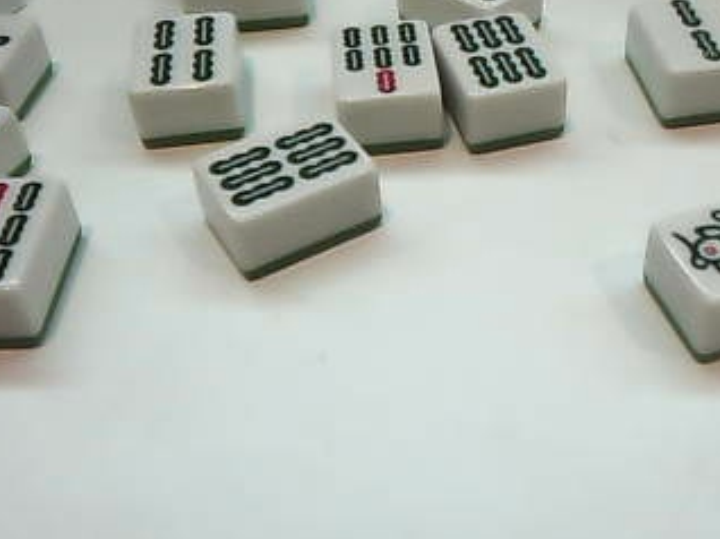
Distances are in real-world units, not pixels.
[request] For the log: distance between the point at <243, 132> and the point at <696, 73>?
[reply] Looks like 143 mm.
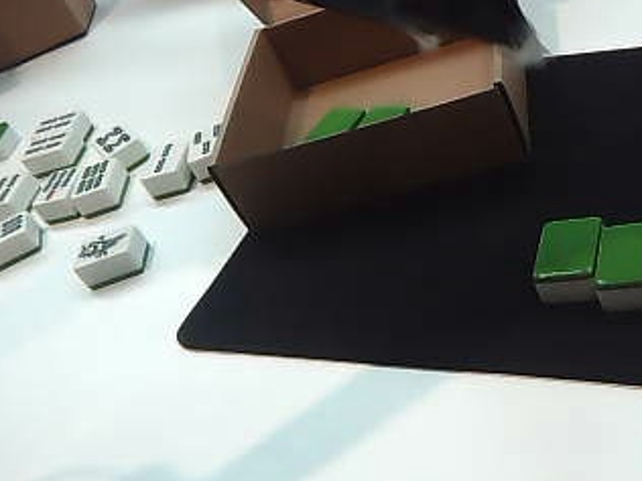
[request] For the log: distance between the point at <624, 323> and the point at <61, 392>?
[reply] Looks like 361 mm.
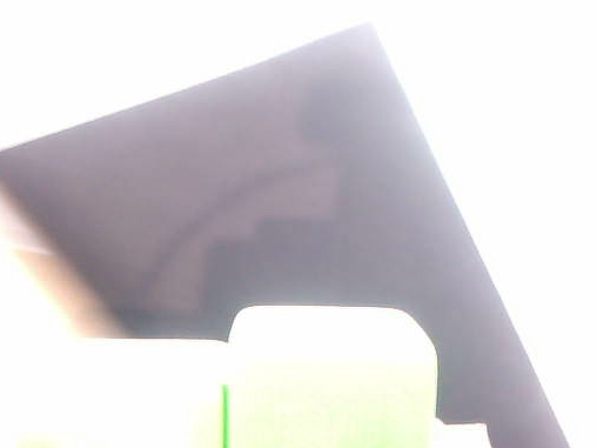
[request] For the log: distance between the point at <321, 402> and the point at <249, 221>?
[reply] Looks like 169 mm.
